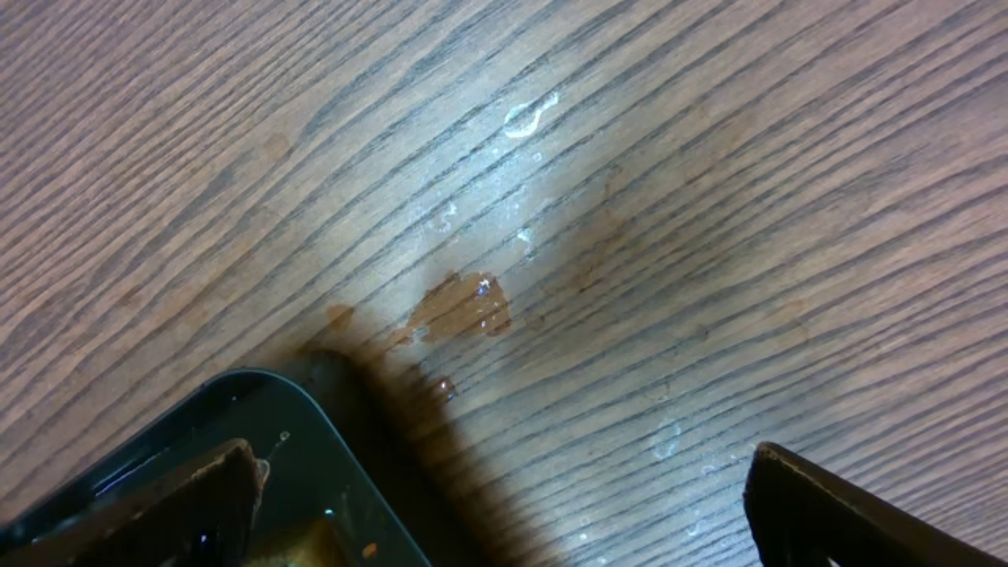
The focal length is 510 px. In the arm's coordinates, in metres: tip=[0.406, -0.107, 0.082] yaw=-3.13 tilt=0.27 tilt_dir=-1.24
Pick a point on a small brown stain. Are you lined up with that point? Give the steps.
Small brown stain: pixel (460, 309)
Spot straight below the gripper: (522, 336)
Error right in the image ≈ -0.022 m
Error up in the image ≈ 0.009 m
Image right, in the arm's axes = (cos(yaw), sin(yaw)) = (cos(-3.13), sin(-3.13)) = (-1.000, -0.012)
Image up, in the arm's axes = (-sin(yaw), cos(yaw)) = (0.012, -1.000)
Move = error right · image right + error up · image up = -0.022 · (-1.000, -0.012) + 0.009 · (0.012, -1.000) = (0.022, -0.009) m
New position = tip + move = (0.406, -0.107) + (0.022, -0.009) = (0.428, -0.116) m
Distance to move = √(0.022² + (-0.009)²) = 0.024 m
Lined up (within 0.02 m)? 0.024 ≥ 0.02, so no
